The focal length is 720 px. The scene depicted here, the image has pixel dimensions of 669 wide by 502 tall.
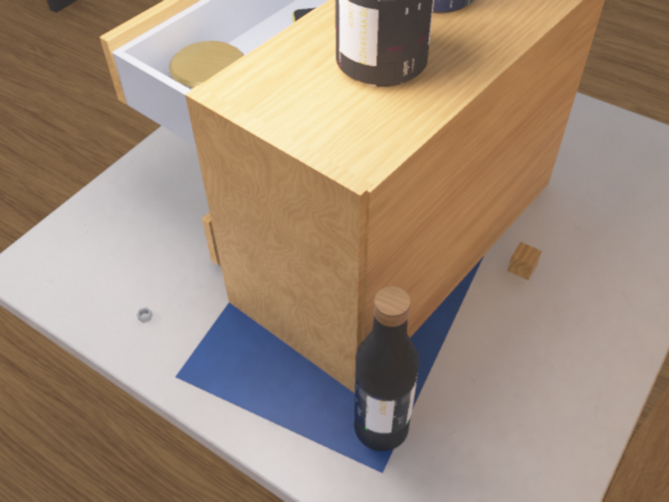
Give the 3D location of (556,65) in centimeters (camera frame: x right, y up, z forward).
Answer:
(24.0, 20.1, 77.8)

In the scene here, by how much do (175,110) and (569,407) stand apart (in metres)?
0.53

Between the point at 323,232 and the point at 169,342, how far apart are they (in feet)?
1.03

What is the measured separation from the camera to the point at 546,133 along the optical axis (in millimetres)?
882

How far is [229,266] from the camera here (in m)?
0.82

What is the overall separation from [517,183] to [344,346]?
31.6 centimetres

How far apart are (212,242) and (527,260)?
38.9 cm

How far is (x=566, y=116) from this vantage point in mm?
917

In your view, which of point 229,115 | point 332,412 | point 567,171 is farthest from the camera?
point 567,171

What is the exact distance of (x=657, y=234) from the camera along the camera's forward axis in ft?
3.14

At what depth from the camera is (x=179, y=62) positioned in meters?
0.79

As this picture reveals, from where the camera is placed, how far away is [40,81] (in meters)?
2.59

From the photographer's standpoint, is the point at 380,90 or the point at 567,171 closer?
the point at 380,90

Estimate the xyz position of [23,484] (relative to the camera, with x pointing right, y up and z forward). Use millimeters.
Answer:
(-707, -530, 1631)

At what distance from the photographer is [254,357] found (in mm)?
840

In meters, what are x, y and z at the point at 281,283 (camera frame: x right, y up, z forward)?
(-0.056, -0.034, 0.759)

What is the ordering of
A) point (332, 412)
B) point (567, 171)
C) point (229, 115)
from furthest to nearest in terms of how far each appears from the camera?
point (567, 171), point (332, 412), point (229, 115)

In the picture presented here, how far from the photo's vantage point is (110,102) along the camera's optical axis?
251.3 centimetres

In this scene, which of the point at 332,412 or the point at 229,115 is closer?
the point at 229,115

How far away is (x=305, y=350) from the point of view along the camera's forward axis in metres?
0.83

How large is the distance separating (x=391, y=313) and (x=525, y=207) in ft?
1.49

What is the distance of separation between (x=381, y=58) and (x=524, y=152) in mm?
295

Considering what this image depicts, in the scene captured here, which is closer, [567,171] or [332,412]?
[332,412]
